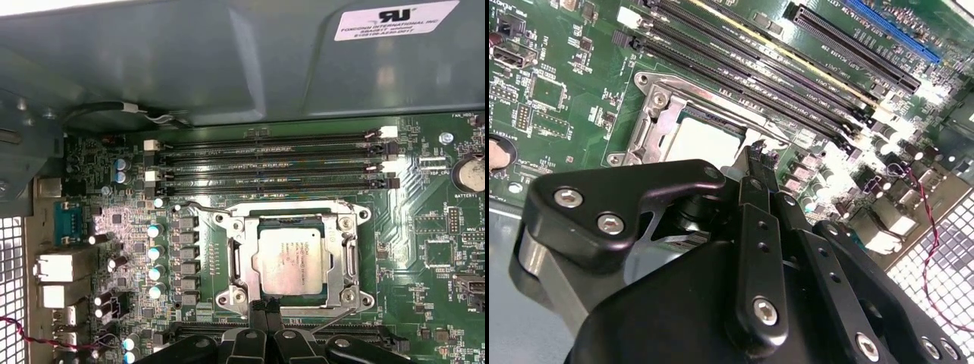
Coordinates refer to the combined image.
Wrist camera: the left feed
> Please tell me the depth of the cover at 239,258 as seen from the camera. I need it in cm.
19.9 centimeters, roughly.
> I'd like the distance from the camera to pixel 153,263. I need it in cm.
It's about 21.0 centimeters away.
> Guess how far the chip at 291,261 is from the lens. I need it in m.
It's 0.190 meters away.
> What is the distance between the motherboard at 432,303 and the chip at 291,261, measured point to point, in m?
~0.093 meters
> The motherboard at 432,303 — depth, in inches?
7.4 inches.
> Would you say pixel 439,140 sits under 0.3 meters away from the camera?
Yep.
